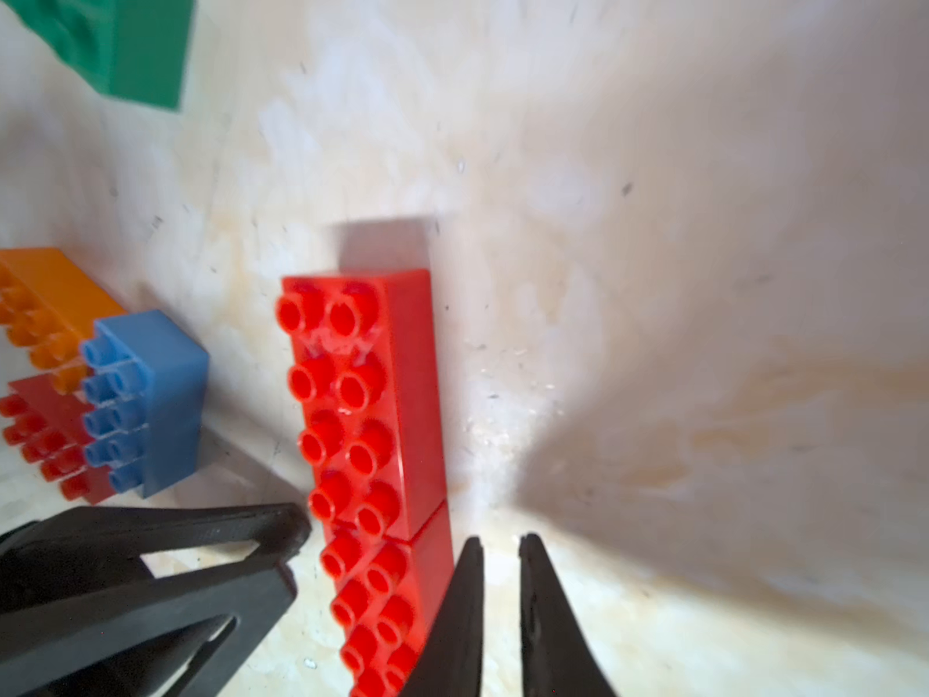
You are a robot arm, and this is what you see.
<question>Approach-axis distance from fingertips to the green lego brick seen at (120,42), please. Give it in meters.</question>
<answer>0.064 meters.</answer>
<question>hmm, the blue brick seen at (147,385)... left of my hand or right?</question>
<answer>Left.</answer>
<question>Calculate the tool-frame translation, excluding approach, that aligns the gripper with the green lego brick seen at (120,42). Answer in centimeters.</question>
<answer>Left: 10.2 centimeters, up: 10.9 centimeters.</answer>
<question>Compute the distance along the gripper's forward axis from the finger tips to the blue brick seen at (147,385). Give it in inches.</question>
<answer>2.1 inches.</answer>
